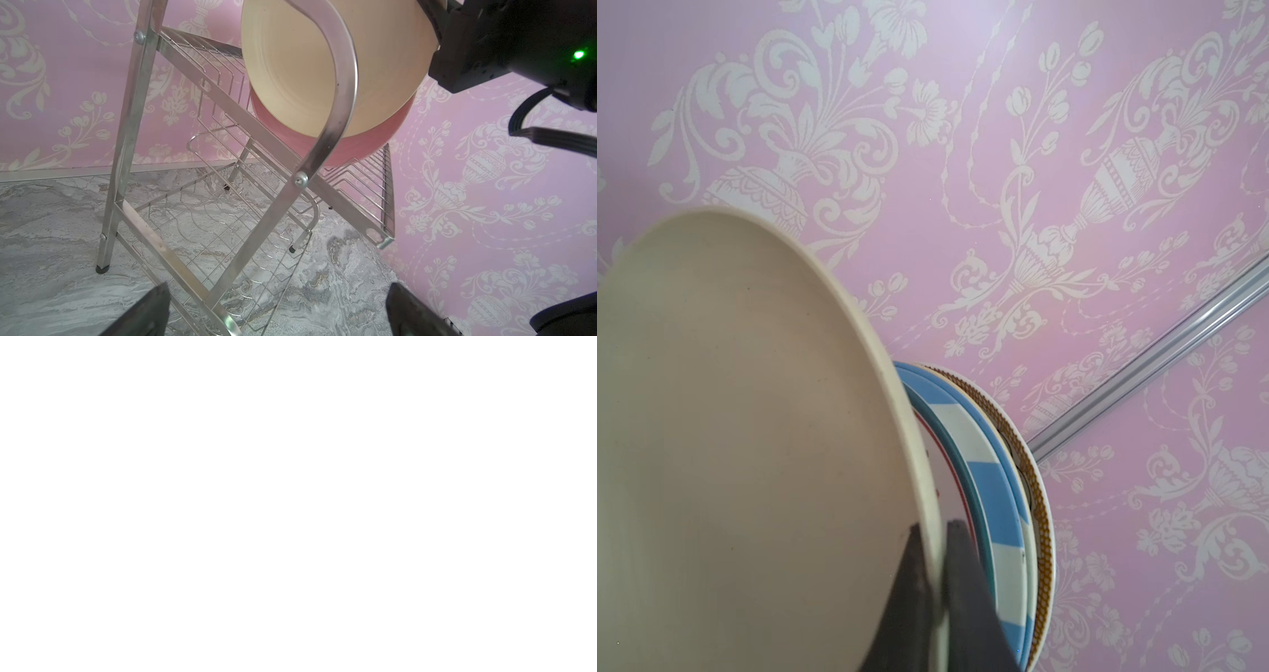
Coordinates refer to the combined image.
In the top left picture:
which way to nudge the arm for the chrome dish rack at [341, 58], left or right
Right
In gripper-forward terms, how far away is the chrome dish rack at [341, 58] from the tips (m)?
0.068 metres
